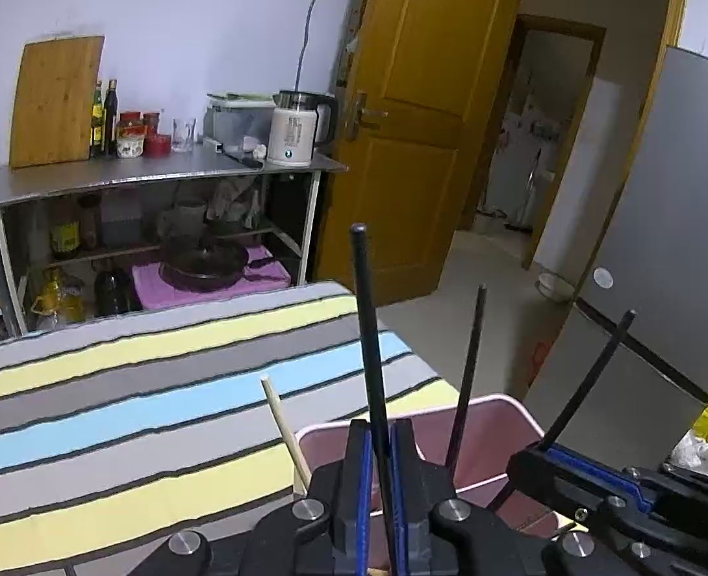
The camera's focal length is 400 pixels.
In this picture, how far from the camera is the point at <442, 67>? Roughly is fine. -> 1.43 m.
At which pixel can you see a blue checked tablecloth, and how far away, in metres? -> Can't see any blue checked tablecloth.
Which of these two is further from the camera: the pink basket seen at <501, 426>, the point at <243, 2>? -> The point at <243, 2>.
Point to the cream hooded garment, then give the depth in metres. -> Not in the image.
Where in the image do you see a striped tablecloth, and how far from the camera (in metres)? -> <63, 426>, 0.29 m
